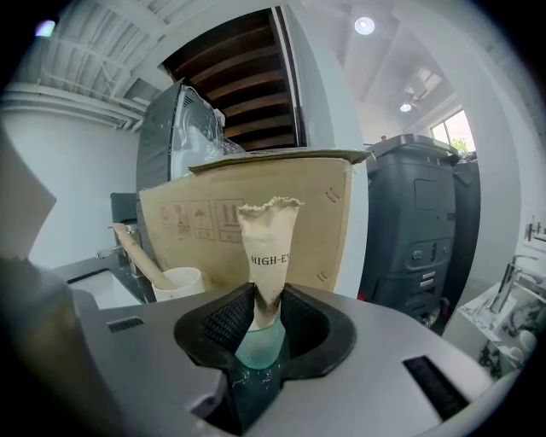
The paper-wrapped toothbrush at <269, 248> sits 88 millimetres from the camera.
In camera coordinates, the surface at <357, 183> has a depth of 338 millimetres.
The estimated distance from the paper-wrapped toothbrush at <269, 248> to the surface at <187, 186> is 196 millimetres.
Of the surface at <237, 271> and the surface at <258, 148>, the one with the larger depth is the surface at <258, 148>.
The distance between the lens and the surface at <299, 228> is 167 millimetres.
